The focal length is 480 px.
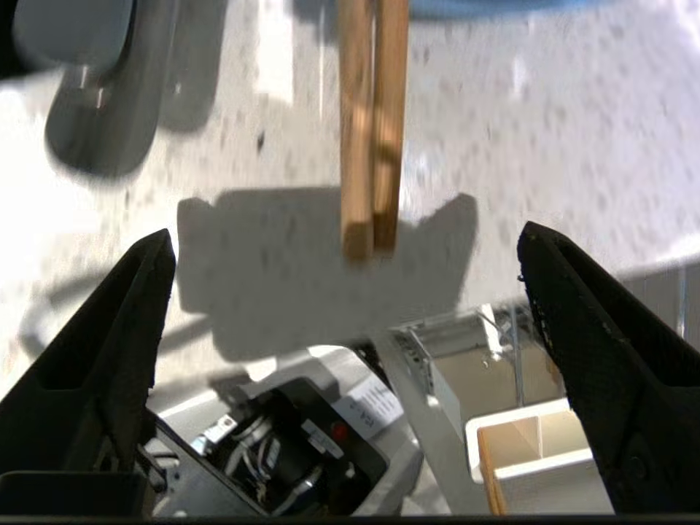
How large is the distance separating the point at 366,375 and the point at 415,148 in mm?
726

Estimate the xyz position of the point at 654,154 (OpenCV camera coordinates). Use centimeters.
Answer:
(9.5, -3.4, 15.7)

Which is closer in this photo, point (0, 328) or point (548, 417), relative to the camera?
point (0, 328)

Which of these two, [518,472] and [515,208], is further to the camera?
[518,472]

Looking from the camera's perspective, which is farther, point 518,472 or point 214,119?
point 518,472

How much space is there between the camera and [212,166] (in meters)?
0.143

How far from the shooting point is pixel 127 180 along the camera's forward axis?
5.52 inches

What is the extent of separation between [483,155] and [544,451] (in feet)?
1.516

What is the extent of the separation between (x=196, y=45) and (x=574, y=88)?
115mm

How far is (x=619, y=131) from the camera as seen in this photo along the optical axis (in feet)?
0.508

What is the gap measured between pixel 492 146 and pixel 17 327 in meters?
0.163

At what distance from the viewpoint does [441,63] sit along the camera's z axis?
146 mm

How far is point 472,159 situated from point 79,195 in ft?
0.403

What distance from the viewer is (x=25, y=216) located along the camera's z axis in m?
0.138

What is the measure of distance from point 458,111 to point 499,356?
0.497 m

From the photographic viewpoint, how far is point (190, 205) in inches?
5.69

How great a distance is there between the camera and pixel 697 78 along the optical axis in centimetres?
15.2

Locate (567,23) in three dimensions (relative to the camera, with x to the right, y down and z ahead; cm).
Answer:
(6.4, -7.1, 14.7)

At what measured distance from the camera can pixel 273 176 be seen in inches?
5.77

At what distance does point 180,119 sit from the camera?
0.140m

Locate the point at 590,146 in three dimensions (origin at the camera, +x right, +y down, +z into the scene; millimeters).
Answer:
(74, -36, 155)
